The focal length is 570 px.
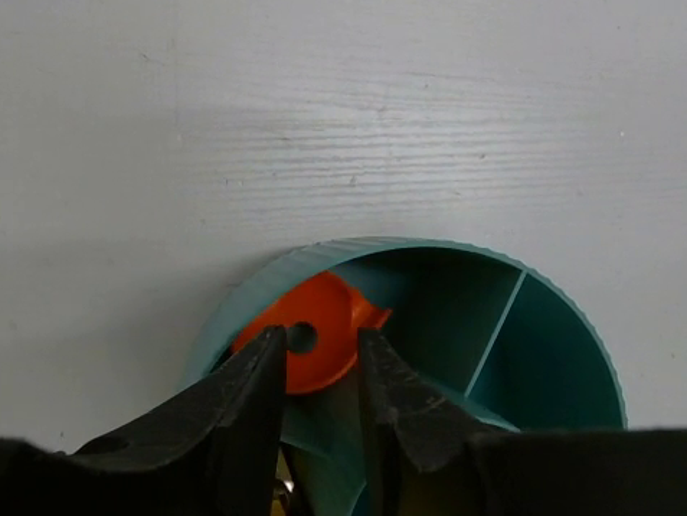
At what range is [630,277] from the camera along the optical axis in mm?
293

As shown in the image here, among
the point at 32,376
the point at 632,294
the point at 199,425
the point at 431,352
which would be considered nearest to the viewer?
the point at 199,425

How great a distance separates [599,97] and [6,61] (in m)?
0.264

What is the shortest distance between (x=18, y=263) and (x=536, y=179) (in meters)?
0.232

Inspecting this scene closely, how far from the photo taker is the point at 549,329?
0.622 ft

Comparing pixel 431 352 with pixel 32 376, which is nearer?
pixel 431 352

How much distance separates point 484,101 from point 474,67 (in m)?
0.016

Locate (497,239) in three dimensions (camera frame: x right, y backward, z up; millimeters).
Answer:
(74, -271, 8)

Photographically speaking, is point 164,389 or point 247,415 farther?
point 164,389

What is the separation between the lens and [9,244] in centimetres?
21.7

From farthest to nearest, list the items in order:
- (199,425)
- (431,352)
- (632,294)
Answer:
1. (632,294)
2. (431,352)
3. (199,425)

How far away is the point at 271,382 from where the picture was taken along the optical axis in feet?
0.417

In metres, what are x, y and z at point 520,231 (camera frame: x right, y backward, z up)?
(0.086, -0.274, 0.013)

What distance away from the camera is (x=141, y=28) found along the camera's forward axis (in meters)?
0.225

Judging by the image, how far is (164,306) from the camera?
0.233 metres

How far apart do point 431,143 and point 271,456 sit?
6.85 inches

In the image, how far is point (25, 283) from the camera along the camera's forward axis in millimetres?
219

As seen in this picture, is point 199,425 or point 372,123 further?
point 372,123

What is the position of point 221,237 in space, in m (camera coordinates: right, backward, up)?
(-0.052, -0.238, 0.009)

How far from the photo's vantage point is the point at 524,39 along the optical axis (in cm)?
26.8

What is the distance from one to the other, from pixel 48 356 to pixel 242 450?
16.6 centimetres

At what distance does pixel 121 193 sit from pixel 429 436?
0.615ft

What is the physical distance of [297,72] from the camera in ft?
0.793
